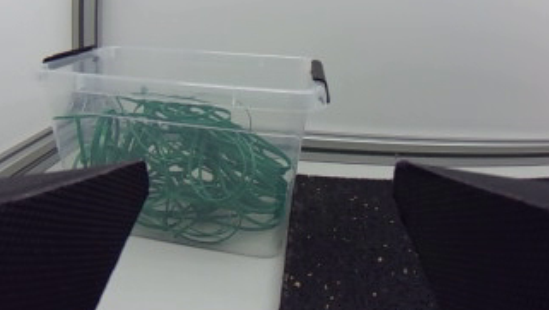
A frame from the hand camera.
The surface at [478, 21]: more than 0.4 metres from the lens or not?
yes
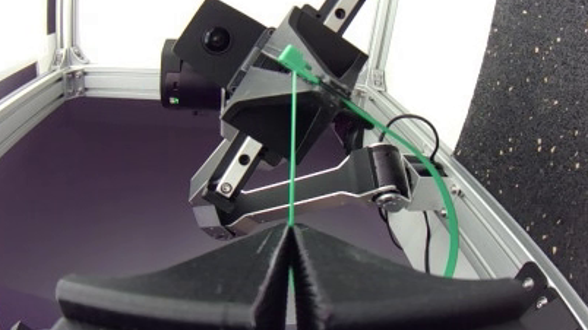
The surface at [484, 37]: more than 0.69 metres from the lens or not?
no
